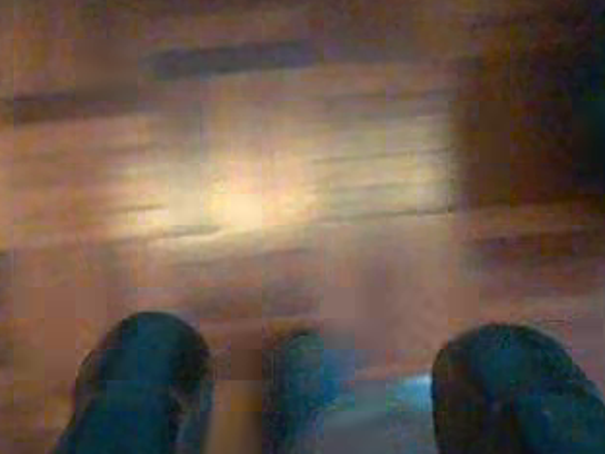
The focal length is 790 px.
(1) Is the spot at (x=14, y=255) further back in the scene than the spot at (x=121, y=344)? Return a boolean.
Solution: true
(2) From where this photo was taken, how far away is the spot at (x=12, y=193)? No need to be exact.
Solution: roughly 23 inches
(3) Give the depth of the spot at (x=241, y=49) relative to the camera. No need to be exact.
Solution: roughly 24 inches
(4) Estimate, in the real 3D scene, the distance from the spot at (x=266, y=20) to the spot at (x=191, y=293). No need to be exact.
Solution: roughly 9 inches
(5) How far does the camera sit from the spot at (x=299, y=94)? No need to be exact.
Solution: roughly 24 inches
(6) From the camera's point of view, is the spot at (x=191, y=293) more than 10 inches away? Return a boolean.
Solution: true
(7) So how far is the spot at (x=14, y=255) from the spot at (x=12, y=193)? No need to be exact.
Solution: roughly 2 inches
